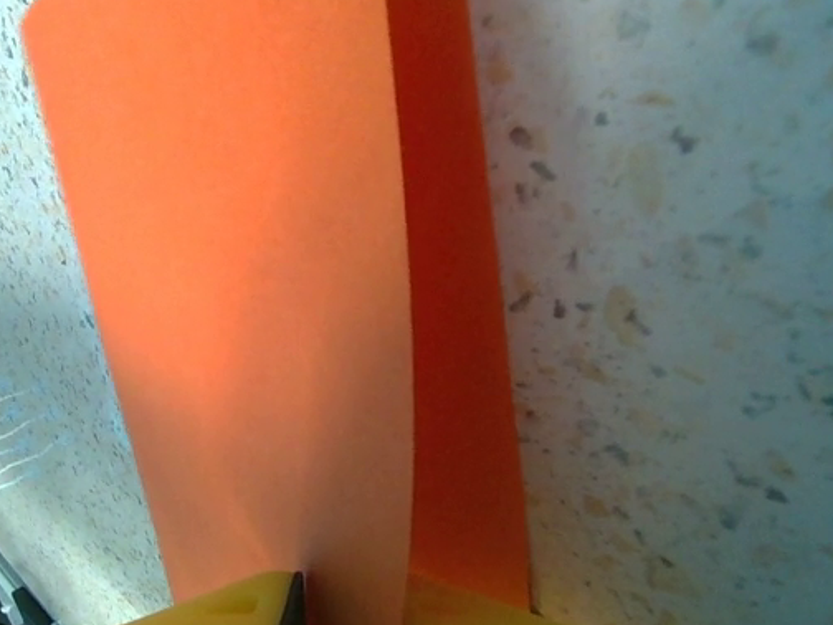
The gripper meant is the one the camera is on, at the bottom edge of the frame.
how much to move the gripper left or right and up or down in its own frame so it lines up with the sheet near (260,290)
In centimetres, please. It's 1.1 cm left and 4.0 cm up in the gripper's frame.
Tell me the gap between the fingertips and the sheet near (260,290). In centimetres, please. It's 4.6 cm.
